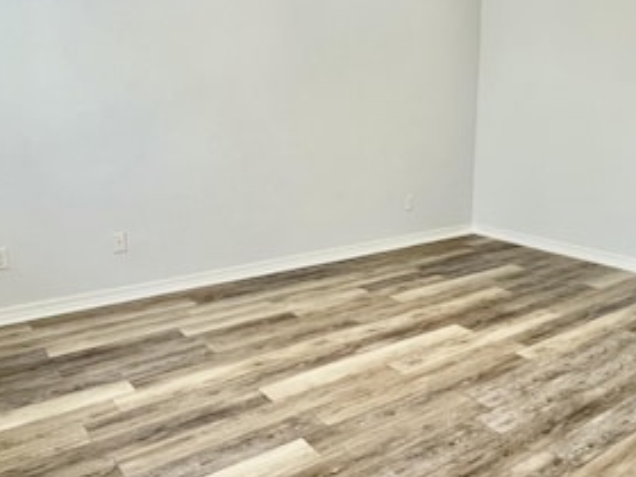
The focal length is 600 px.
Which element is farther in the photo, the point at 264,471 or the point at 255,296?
the point at 255,296

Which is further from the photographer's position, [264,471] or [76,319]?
[76,319]

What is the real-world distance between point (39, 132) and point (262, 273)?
1.59 metres

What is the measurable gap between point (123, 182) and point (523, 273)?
2652 mm

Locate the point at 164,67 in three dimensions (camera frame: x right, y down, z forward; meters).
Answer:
(-0.86, -0.99, 3.62)

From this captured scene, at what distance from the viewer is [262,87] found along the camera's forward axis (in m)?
3.97

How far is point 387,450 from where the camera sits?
6.90ft

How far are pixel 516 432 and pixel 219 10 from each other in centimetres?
294

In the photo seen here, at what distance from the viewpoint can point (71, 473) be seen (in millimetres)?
2082

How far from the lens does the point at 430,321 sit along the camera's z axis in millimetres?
3258

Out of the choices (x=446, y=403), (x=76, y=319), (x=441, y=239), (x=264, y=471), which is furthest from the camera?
(x=441, y=239)

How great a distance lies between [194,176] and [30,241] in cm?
97

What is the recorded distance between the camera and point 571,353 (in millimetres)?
2788

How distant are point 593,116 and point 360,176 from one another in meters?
1.77

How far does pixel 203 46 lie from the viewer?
12.2 ft

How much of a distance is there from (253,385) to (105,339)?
0.96 metres

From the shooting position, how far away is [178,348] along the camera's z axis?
119 inches

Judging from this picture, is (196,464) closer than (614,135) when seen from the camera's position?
Yes

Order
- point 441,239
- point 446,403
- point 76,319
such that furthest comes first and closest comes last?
point 441,239
point 76,319
point 446,403

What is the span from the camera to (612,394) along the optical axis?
239cm

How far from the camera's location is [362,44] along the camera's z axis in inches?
171

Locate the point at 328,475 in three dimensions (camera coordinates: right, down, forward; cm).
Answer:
(5, 79, 198)

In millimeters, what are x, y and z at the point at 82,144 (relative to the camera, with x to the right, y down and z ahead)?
(-1256, -514, 3469)
